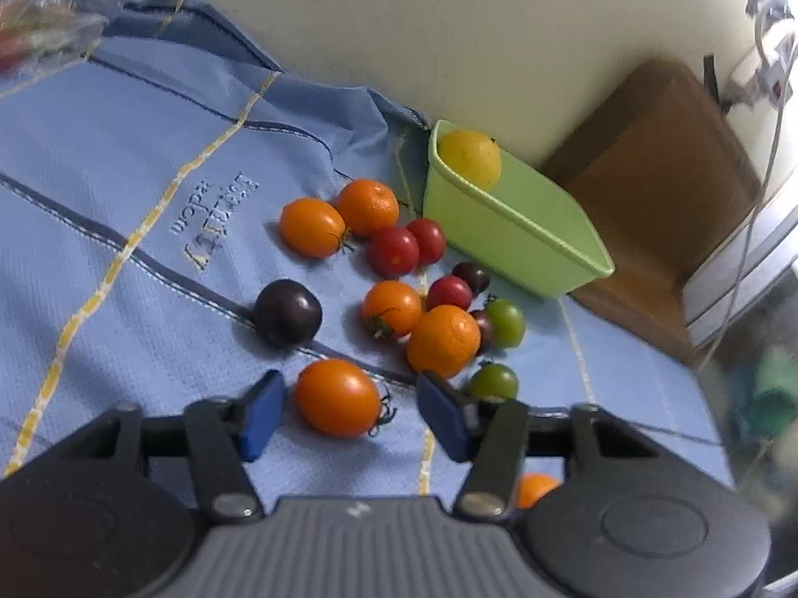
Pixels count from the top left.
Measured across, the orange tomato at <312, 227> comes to 3.6 cm.
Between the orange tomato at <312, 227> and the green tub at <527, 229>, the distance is 14.9 cm.
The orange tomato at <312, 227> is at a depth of 21.0 cm.
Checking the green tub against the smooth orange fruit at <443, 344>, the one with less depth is the smooth orange fruit.
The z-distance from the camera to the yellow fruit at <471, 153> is 34.4 cm.
